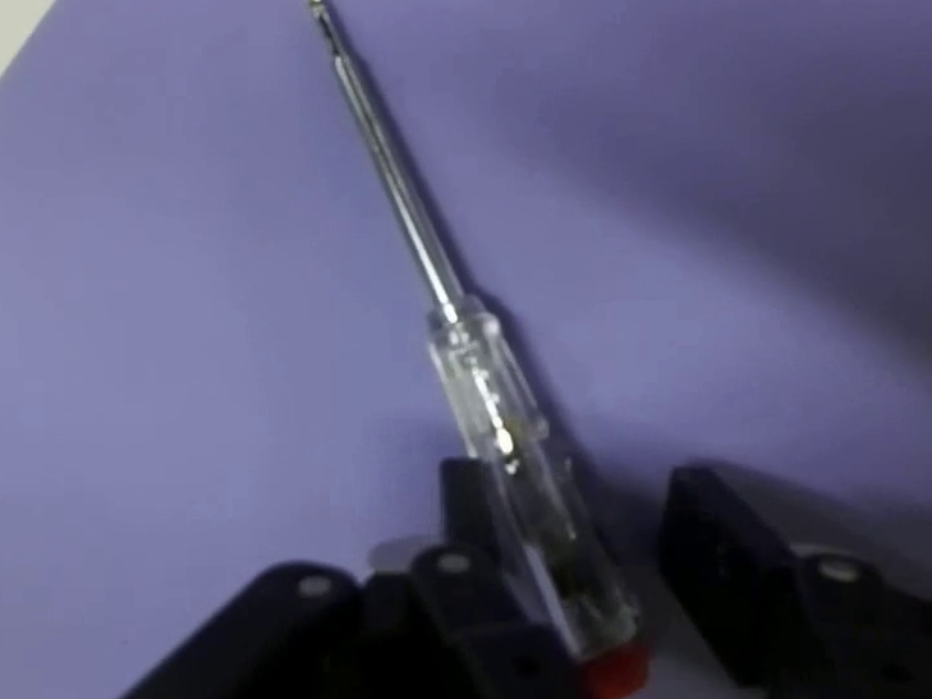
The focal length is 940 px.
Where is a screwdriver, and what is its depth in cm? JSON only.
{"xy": [561, 574], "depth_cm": 16.5}
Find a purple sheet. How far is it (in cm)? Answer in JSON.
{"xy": [829, 180], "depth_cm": 16.6}
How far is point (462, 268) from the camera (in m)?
0.176
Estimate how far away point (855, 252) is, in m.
0.166
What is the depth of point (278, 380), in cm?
18.4
